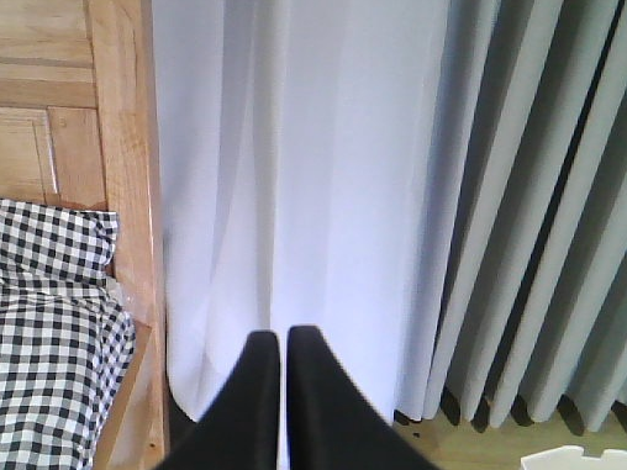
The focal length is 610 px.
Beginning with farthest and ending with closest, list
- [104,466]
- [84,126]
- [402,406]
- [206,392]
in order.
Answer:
[402,406], [206,392], [84,126], [104,466]

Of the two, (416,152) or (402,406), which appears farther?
(402,406)

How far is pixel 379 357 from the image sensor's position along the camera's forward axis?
3.441 feet

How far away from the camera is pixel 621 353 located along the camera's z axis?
4.091 feet

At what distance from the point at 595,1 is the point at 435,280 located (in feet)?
1.681

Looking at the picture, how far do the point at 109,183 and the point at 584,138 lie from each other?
73.2cm

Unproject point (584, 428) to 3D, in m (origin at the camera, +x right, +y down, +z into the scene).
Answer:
(0.586, 0.420, 1.387)

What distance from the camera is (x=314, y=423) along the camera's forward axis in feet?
0.278

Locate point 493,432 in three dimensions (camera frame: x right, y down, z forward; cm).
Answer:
(38.5, 42.5, 136.3)

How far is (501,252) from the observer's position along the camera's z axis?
115.5cm

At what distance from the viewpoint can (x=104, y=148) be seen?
788 millimetres

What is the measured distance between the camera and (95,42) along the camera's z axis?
0.720m

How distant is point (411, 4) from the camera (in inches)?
32.42

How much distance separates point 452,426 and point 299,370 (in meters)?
1.359

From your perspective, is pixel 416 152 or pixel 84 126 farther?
pixel 416 152

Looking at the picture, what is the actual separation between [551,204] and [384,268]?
33.3cm

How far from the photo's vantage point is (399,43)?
33.28 inches

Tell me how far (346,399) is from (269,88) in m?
0.768

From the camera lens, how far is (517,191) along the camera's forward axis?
1106mm

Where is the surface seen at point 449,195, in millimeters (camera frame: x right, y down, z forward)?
(229, -66, 1044)

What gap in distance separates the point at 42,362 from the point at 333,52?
54.1 cm

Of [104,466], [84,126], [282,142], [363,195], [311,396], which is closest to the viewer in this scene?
[311,396]

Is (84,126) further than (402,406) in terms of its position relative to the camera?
No
